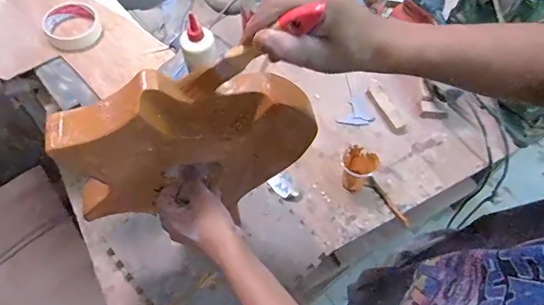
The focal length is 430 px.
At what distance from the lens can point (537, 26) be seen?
0.402 meters

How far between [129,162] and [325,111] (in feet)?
1.748

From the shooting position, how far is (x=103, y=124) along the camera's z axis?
1.427ft

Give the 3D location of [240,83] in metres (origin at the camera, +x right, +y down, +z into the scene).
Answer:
(-0.033, -0.073, 0.451)

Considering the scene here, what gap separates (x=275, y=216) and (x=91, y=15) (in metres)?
0.475

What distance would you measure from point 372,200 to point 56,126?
1.933ft

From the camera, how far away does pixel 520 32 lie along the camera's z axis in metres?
0.403

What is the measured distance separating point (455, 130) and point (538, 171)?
89.7 centimetres

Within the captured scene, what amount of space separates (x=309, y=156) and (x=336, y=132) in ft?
0.277

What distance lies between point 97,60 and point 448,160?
69.4 centimetres

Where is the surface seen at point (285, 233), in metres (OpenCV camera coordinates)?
(0.026, 0.152, 0.807)

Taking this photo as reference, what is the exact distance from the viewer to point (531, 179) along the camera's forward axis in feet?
5.192

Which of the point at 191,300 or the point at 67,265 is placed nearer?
the point at 191,300

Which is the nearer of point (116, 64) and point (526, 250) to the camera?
point (526, 250)

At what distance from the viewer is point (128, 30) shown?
2.296 ft

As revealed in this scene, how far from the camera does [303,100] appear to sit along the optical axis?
50.2cm

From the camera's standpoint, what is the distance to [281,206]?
0.826 meters

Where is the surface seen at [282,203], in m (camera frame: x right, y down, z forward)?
(0.020, 0.099, 0.829)

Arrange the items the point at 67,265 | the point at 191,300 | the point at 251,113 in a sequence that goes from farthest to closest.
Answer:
the point at 67,265 > the point at 191,300 > the point at 251,113

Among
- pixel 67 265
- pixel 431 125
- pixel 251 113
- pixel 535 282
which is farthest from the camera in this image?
pixel 67 265

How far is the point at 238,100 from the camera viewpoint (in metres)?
0.452

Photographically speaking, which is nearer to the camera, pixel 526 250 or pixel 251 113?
pixel 526 250

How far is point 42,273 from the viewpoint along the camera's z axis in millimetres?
1178
